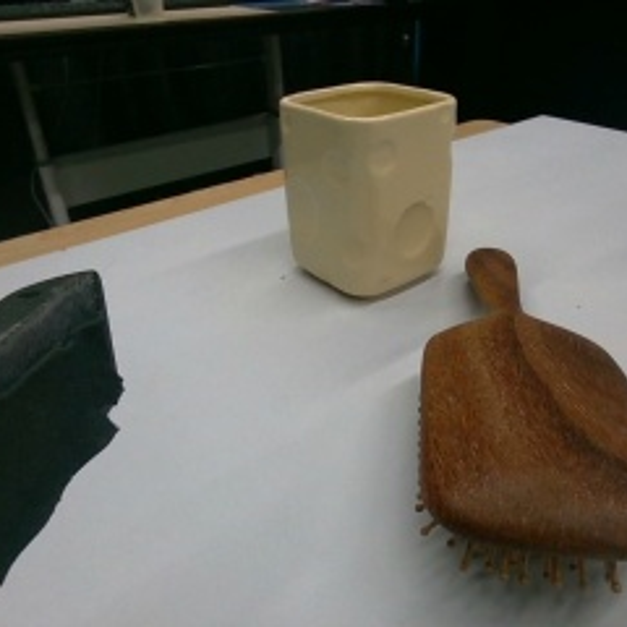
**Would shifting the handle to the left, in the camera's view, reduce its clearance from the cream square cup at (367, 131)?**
yes

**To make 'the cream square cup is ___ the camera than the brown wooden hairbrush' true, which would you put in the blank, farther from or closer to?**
farther from

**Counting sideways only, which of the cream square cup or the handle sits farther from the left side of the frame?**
the handle

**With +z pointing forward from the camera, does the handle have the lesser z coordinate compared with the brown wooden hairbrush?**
no

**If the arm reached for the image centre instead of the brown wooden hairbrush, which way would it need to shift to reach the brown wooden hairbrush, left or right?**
right

